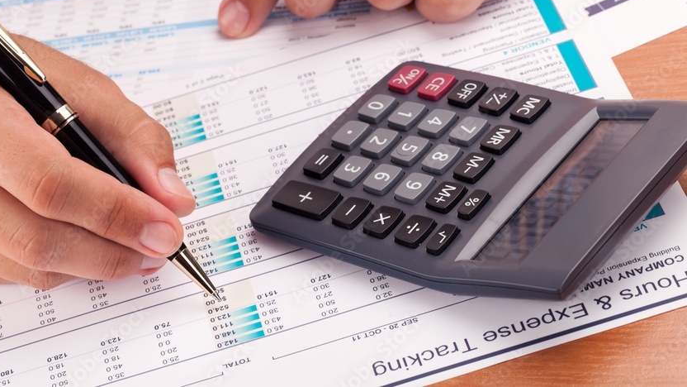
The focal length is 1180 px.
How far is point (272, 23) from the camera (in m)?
0.475
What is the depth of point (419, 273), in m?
0.343
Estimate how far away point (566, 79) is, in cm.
40.5
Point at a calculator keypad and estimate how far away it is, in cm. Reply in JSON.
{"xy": [414, 158], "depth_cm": 37.4}
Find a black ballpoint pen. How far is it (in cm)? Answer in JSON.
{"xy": [36, 94], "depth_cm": 35.8}
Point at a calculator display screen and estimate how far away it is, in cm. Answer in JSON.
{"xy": [558, 191], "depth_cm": 34.9}
